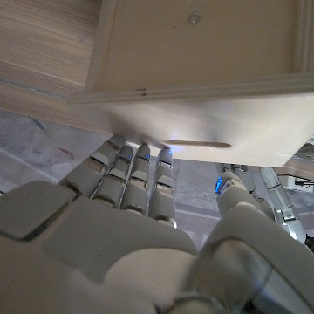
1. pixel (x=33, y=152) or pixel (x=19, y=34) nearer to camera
pixel (x=19, y=34)
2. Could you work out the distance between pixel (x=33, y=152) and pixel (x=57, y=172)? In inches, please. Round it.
4
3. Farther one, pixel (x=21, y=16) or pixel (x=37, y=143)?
pixel (x=37, y=143)
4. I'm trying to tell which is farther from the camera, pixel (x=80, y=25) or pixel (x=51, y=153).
pixel (x=51, y=153)
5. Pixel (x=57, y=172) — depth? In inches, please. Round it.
27
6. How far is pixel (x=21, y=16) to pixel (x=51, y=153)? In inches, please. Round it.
21
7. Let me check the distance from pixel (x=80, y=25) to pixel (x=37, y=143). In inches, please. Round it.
22
